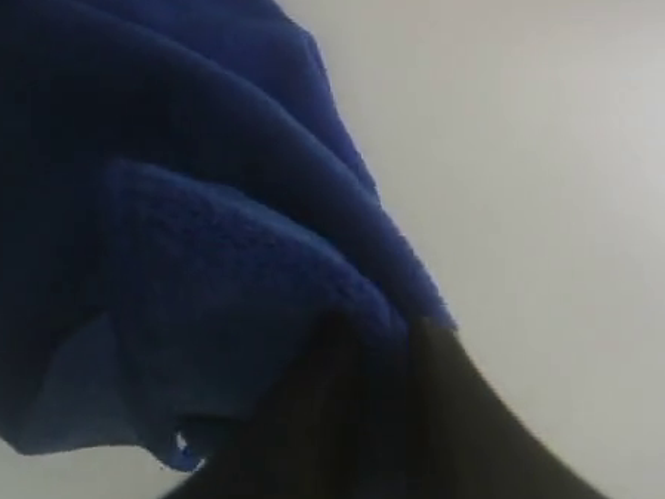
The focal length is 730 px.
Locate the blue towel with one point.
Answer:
[132, 196]

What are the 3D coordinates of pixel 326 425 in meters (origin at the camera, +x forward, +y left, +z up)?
(0.087, 0.001, -0.020)

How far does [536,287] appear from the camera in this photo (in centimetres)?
32.7

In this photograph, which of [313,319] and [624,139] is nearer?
[313,319]

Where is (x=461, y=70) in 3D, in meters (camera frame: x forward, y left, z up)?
(0.298, -0.054, 0.075)

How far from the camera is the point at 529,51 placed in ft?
1.001

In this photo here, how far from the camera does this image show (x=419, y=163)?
0.300 meters

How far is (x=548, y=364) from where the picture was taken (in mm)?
336

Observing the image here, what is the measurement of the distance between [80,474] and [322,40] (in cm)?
18.4

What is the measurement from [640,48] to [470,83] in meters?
0.088

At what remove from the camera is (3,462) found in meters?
0.276

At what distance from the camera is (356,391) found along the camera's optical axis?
0.106 metres

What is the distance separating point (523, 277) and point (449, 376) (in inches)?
9.45

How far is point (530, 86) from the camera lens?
30.8cm

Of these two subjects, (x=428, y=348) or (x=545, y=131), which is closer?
(x=428, y=348)

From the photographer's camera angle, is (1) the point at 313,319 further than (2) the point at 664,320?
No

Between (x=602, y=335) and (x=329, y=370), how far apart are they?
10.90 inches

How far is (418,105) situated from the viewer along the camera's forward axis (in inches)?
11.63
